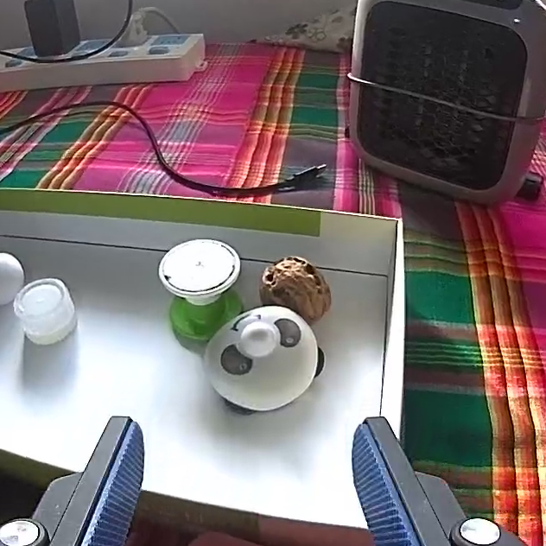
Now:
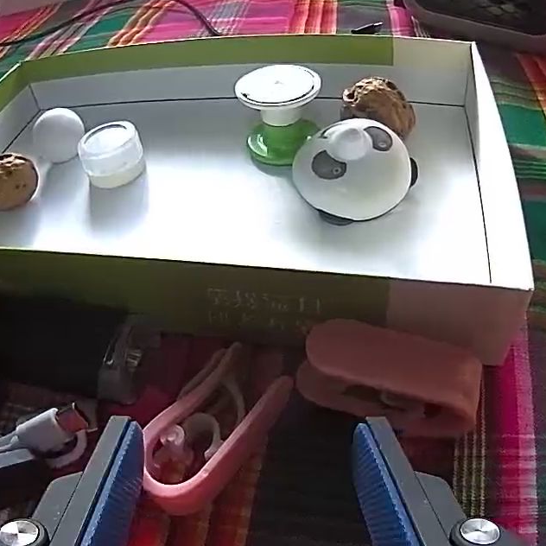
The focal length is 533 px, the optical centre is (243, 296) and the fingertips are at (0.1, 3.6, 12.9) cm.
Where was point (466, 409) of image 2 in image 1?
out of view
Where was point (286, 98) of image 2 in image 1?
[204, 286]
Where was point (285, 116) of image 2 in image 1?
[204, 300]
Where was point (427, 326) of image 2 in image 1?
[294, 544]
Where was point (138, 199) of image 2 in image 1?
[68, 360]
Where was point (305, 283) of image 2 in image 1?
[187, 506]
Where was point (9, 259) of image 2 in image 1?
out of view
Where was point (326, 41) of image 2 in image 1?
[258, 205]
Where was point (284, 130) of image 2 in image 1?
[204, 309]
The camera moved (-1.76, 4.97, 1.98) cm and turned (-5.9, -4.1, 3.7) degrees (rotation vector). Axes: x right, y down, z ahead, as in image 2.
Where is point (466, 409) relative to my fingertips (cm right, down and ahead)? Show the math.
In image 1: out of view, so can't triangulate
Estimated depth: about 12.0 cm
Right of the camera: about 5.4 cm
Down from the camera: about 2.8 cm
From the fingertips = (right, down, depth) - fingertips = (5.4, 2.8, 12.0) - (0.1, 3.6, 12.9) = (5.3, -0.8, -0.9) cm
Between the fingers? no
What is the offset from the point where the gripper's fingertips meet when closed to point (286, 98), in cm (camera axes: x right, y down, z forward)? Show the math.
In image 1: (204, 286)
Lens distortion: too large to triangulate
Estimated depth: about 19.0 cm
Right of the camera: about 1.6 cm
Down from the camera: about -7.4 cm
From the fingertips = (right, down, depth) - fingertips = (1.6, -7.4, 19.0) - (0.1, 3.6, 12.9) = (1.5, -11.0, 6.1) cm
Between the fingers? no
